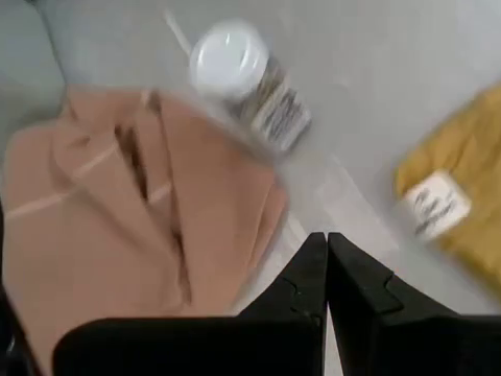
**Question:** Scanning this image right to left, as in Arabic, would you reach the pink cloth at column 145, row 205 before or after the centre?
**Answer:** After.

**Question:** If the pink cloth at column 145, row 205 slid sideways at a constant speed, which way, right or left, would get it out of the photo later?
**Answer:** Right.

